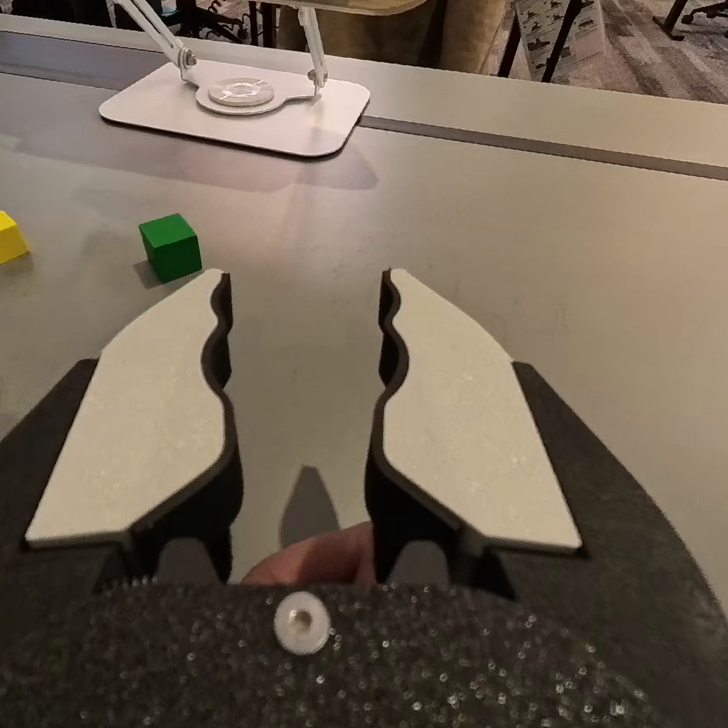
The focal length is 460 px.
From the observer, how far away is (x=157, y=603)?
5.2cm

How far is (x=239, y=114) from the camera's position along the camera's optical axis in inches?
14.74

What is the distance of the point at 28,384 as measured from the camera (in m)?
0.194

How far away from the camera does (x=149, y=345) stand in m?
0.090

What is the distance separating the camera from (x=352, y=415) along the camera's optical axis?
21.1 centimetres

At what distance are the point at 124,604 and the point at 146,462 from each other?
0.023 metres

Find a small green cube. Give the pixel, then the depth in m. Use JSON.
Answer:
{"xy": [170, 247], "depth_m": 0.231}

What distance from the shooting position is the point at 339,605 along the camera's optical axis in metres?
0.055

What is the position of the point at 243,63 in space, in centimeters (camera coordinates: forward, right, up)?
(46.3, -13.9, 34.2)

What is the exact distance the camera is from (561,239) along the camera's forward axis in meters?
0.314

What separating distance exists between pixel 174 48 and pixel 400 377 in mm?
457

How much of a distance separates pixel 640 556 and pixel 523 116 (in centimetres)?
47.1

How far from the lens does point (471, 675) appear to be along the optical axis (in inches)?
2.03

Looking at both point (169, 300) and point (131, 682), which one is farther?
point (169, 300)

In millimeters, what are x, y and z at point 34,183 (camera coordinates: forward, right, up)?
(286, -239, 131)

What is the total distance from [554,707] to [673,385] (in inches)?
9.30

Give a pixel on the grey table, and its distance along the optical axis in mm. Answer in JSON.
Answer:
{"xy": [529, 294], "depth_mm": 276}
